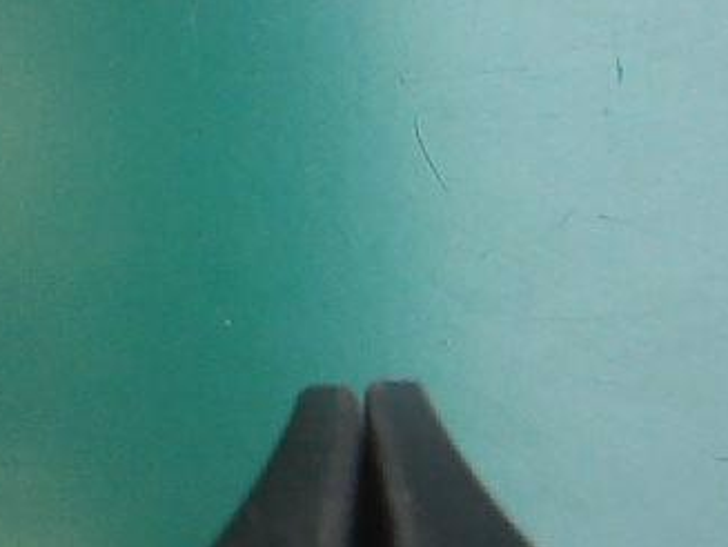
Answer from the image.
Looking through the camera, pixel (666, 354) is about 10.0 in away.
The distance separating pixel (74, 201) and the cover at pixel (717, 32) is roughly 6.6 in.
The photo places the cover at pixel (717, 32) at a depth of 11.1 in.
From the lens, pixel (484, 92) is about 10.9 in away.
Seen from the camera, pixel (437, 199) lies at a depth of 10.5 in.
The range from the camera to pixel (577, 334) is 10.1 in.
